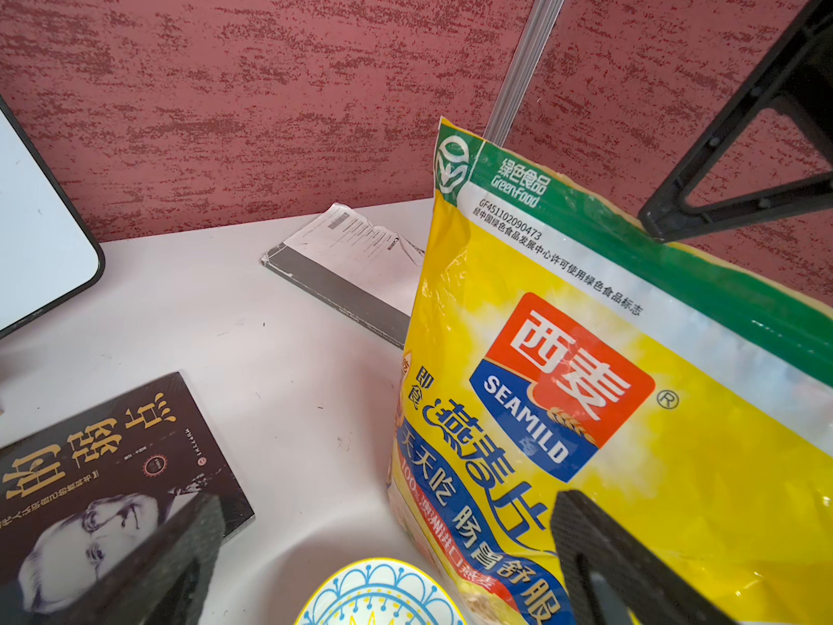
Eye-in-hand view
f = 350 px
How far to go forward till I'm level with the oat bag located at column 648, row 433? 4.7 centimeters
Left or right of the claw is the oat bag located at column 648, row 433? right
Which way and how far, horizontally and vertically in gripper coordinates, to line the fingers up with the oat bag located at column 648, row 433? right by 11.0 centimeters / down by 2.2 centimeters
